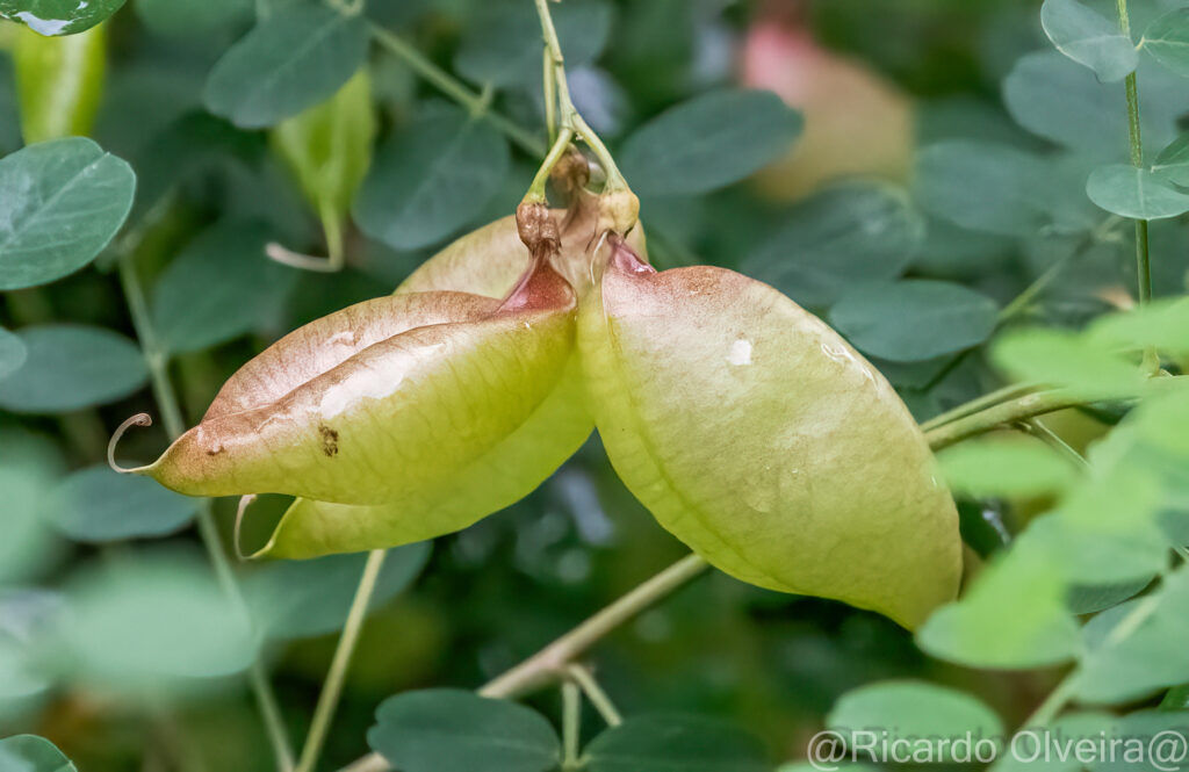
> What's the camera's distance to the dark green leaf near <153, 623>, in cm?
20.7 centimeters or so.
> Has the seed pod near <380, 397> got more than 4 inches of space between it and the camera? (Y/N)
Y.
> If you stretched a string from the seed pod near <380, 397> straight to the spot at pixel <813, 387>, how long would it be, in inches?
Close to 2.1 inches.
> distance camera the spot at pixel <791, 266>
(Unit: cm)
Roughly 29.5 centimeters from the viewpoint.
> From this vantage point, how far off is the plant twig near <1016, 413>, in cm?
The depth is 22.0 centimeters.
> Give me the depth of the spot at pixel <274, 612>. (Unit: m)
Maybe 0.279 meters.
